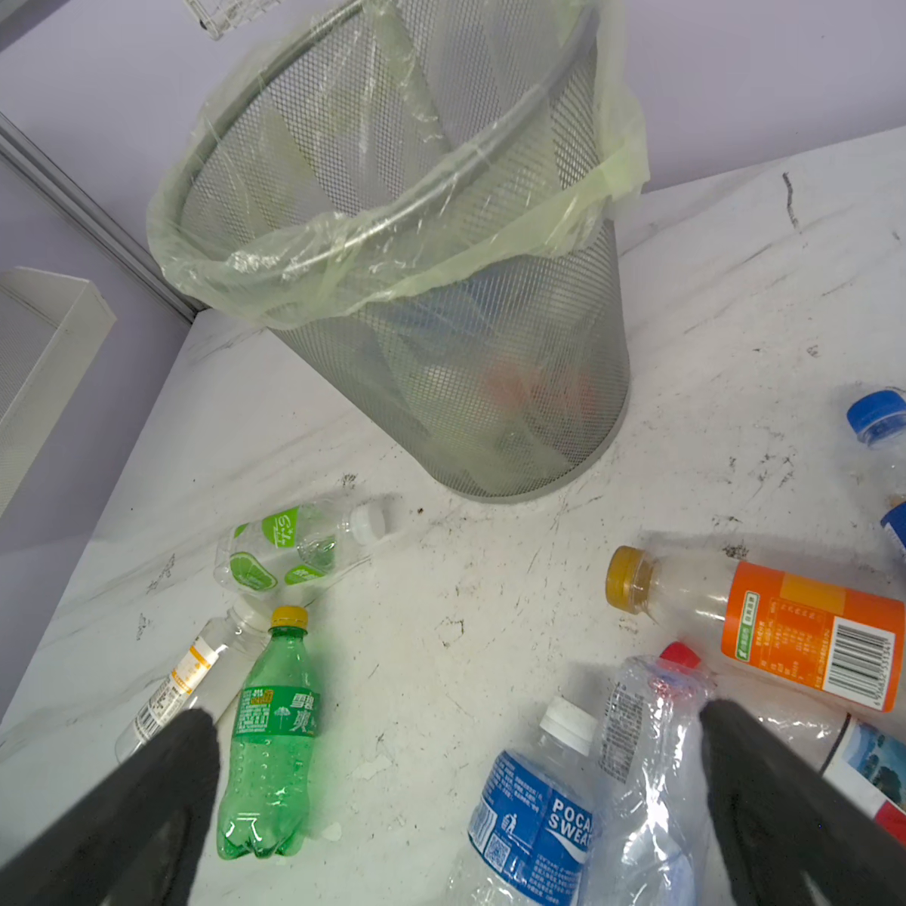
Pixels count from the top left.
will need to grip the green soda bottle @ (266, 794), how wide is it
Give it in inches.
approximately 2.2 inches
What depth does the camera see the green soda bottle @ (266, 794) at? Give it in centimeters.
approximately 35.2 centimeters
